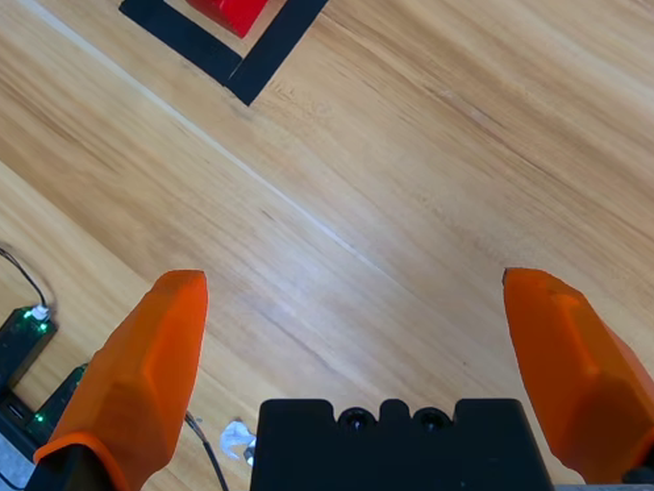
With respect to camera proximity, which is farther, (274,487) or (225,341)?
(225,341)

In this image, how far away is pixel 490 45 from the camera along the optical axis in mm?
282

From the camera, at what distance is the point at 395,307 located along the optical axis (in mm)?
290

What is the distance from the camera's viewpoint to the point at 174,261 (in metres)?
0.307

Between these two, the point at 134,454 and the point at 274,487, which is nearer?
the point at 274,487

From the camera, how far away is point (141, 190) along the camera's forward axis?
31.0cm

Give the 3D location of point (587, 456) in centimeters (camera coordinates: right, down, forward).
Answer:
(5.3, 4.3, 10.2)

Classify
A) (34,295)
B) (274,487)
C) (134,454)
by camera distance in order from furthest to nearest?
(34,295) → (134,454) → (274,487)

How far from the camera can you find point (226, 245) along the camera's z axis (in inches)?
11.93

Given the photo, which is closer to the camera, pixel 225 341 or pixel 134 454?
pixel 134 454

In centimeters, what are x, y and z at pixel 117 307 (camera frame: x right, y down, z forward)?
(-12.6, 3.8, 31.2)

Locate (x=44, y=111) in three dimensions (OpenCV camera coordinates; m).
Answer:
(-0.174, -0.082, 0.319)

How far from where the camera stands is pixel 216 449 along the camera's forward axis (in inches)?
11.95

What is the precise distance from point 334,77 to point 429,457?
0.256m

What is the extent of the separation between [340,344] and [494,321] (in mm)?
87

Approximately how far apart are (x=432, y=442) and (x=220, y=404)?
25.2 cm

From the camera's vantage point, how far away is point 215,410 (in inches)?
11.96

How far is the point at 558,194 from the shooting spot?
0.910 ft

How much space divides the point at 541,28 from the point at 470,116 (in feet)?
0.197

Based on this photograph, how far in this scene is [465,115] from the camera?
284 mm

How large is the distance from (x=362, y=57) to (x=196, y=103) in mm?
100

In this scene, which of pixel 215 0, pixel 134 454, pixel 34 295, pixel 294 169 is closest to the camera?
pixel 134 454
